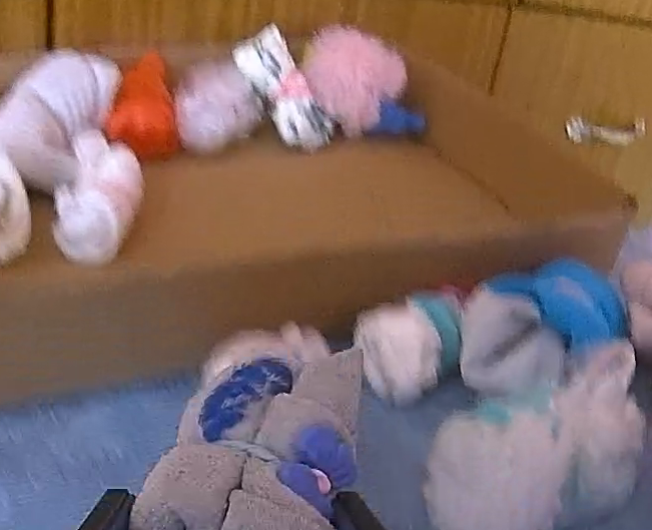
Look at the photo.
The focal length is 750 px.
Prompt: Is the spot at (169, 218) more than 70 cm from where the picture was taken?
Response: no

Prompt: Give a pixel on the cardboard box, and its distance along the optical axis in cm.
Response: (240, 302), 23.4 cm

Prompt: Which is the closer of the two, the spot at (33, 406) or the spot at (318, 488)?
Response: the spot at (318, 488)

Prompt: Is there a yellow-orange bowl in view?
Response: no

